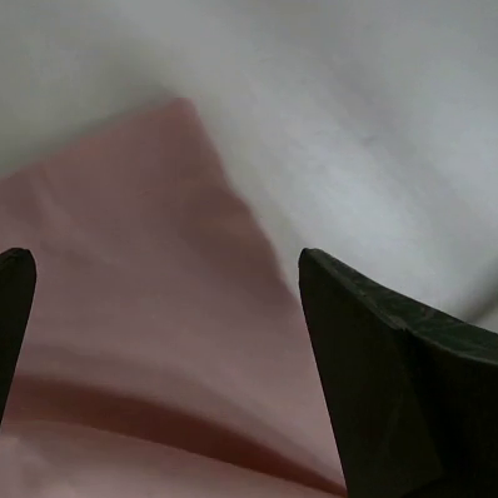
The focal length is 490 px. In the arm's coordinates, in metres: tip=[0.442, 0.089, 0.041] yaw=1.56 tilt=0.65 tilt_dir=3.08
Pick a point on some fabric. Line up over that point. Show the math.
Fabric: at (168, 382)
Spot straight below the gripper: (164, 236)
Offset right in the image ≈ 0.001 m
Offset up in the image ≈ -0.057 m
Image right, in the arm's axes = (cos(yaw), sin(yaw)) = (cos(1.56), sin(1.56)) = (0.011, 1.000)
Image up, in the arm's axes = (-sin(yaw), cos(yaw)) = (-1.000, 0.011)
Move = offset right × image right + offset up × image up = 0.001 × (0.011, 1.000) + (-0.057) × (-1.000, 0.011) = (0.057, 0.000) m
New position = tip + move = (0.442, 0.089) + (0.057, 0.000) = (0.499, 0.089) m
Distance to move = √(0.057² + 0.000²) = 0.057 m
Lined up already (within 0.02 m)? 0.057 ≥ 0.02, so no
